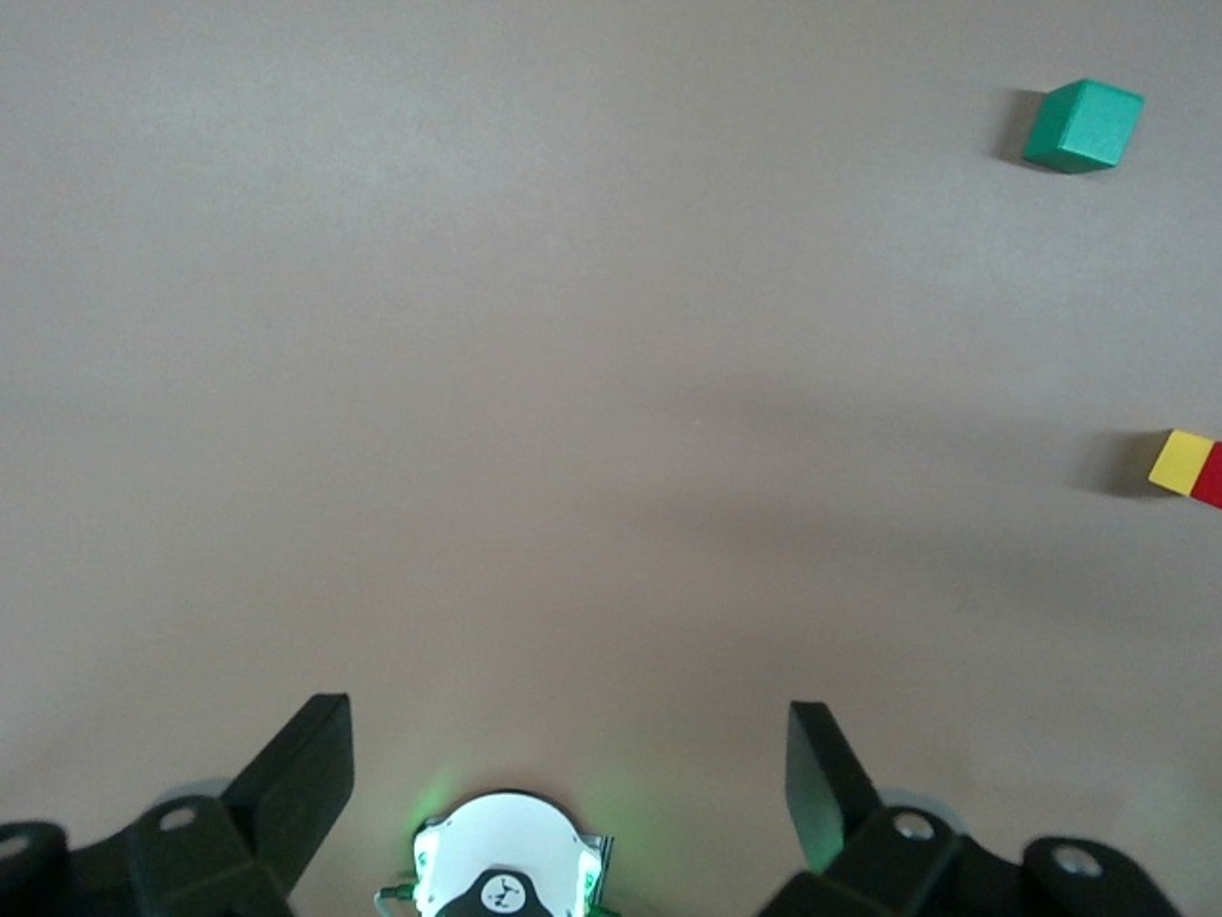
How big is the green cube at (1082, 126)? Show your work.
Actual size ≈ 6.6 cm
Opposite edges: (1039, 111), (1125, 142)
Size in pixels = sqrt((1125 - 1039)^2 + (142 - 111)^2) = 91 px
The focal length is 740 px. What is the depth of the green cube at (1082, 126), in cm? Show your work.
Distance = focal length * actual size / size in pixels = 740 * 6.6 / 91 = 53.7 cm
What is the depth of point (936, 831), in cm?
10.3
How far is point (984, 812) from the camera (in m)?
0.756
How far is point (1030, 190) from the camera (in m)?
0.591
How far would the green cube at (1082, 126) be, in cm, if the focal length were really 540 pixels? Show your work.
Distance = focal length * actual size / size in pixels = 540 * 6.6 / 91 = 39.2 cm
